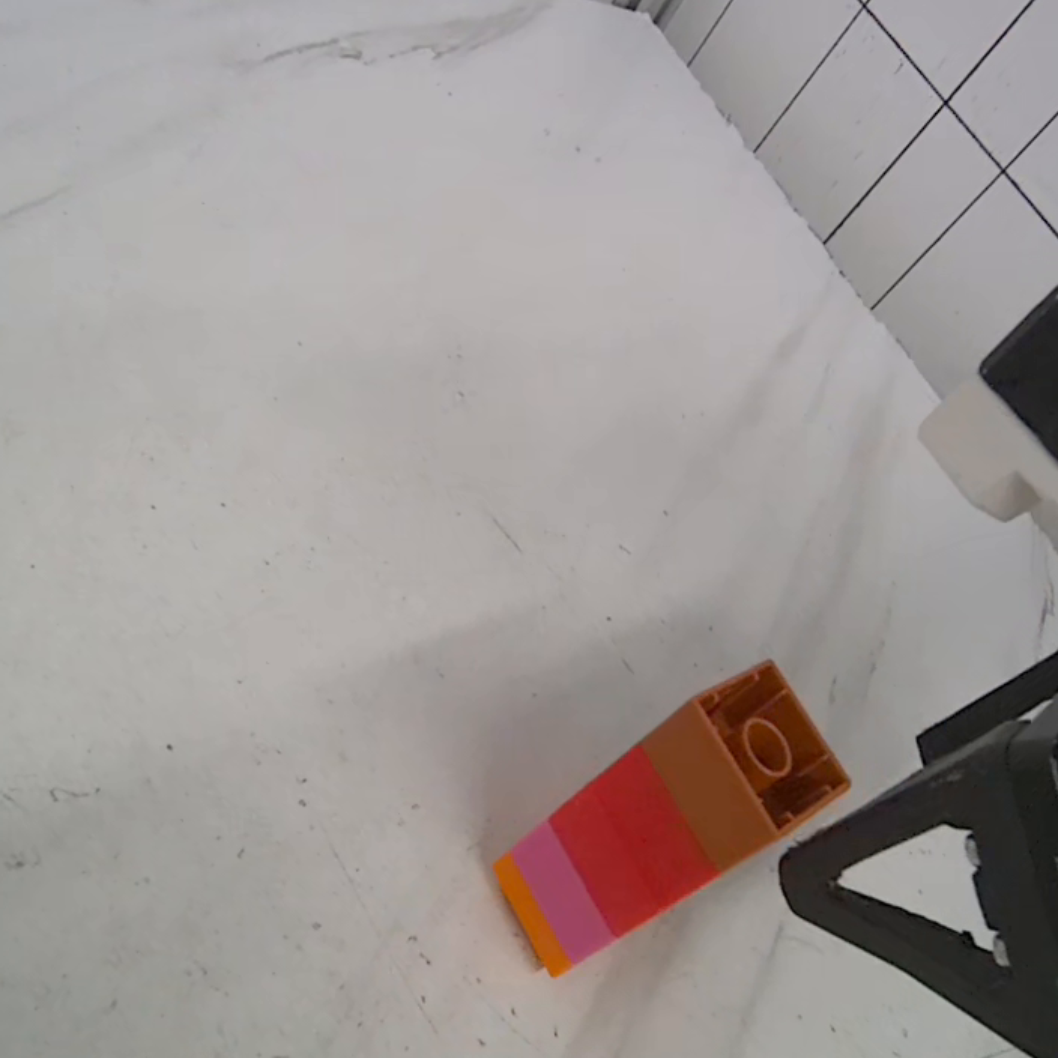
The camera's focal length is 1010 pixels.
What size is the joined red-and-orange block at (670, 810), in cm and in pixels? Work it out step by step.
Actual span ≈ 8.8 cm
Endpoints: (514, 910), (810, 721)
Span in the image = √((810 - 514)² + (910 - 721)²) = 351 px
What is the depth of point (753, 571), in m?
0.406
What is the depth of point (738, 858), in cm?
21.2
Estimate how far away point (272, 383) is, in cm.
32.1
